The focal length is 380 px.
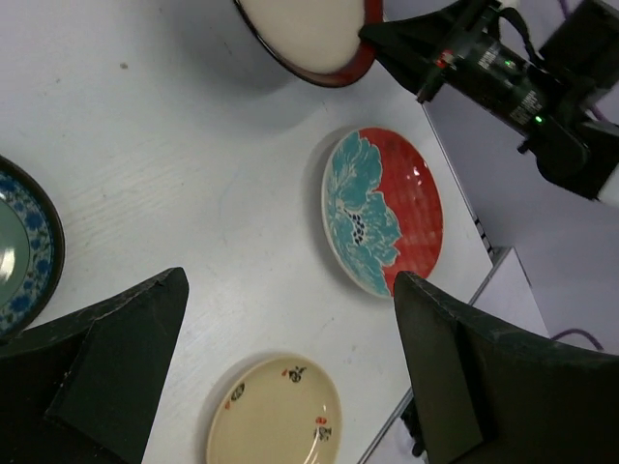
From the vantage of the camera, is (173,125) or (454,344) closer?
(454,344)

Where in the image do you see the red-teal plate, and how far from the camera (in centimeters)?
(381,207), 48.9 centimeters

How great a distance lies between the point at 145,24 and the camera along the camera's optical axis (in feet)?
1.139

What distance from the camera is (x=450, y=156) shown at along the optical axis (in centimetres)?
65.7

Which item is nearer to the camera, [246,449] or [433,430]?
[433,430]

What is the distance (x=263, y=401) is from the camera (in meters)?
0.371

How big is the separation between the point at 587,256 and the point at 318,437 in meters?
0.522

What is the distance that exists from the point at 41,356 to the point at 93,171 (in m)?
0.281

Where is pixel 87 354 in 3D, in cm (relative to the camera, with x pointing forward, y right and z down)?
(8.3, -4.7, 2.6)

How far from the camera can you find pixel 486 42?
1.155 ft

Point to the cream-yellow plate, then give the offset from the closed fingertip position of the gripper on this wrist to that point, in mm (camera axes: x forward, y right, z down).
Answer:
(276, 420), offset (227, -21, 168)

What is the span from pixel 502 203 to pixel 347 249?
36.5 centimetres

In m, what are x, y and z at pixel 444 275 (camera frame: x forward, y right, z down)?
(0.568, 0.213, 0.059)

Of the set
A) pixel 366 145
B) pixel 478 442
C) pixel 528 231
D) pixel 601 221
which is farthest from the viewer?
pixel 528 231

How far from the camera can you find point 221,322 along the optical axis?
1.176 feet

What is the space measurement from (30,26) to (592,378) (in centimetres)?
39.5

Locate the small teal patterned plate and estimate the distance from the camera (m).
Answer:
(20,251), 0.272 m

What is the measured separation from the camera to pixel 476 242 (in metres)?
0.632

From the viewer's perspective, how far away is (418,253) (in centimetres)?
51.1

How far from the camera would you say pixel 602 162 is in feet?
1.058
